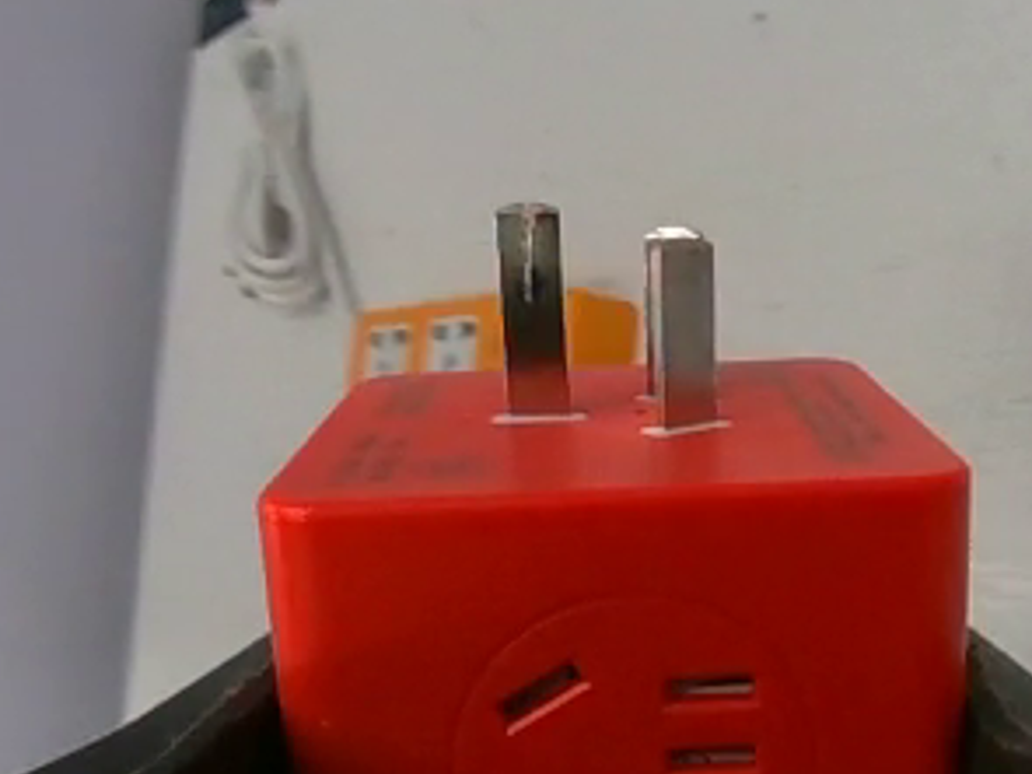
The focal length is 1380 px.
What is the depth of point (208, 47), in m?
0.85
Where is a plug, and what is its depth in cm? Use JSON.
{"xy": [617, 625], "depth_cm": 11.1}
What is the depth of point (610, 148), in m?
0.54
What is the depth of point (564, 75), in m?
0.57
